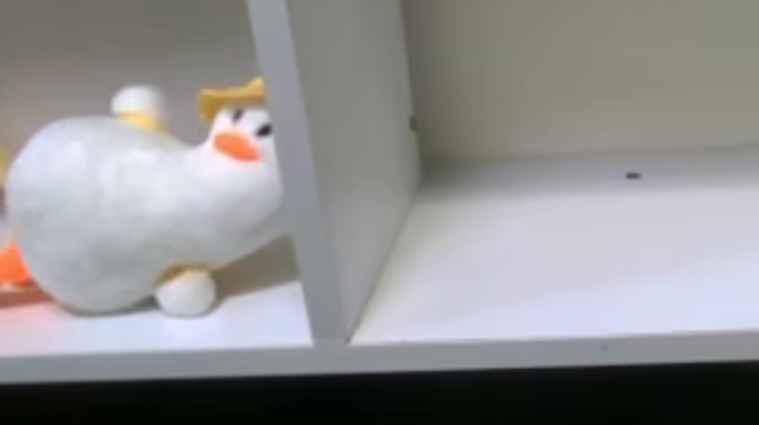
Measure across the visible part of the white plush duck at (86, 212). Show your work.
Real size ≈ 7.5 cm
Edges: (82, 119), (91, 311)
Size in the image = √((91 - 82)² + (311 - 119)²) = 192 px
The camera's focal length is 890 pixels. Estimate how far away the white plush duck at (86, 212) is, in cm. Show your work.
Distance = focal length · real size / size in the image = 890 · 7.5 / 192 = 34.8 cm
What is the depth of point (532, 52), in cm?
46.2
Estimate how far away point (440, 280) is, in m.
0.360
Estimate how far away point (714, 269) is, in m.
0.354
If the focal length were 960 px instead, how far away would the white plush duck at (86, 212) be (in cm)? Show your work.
Distance = focal length · real size / size in the image = 960 · 7.5 / 192 = 37.5 cm
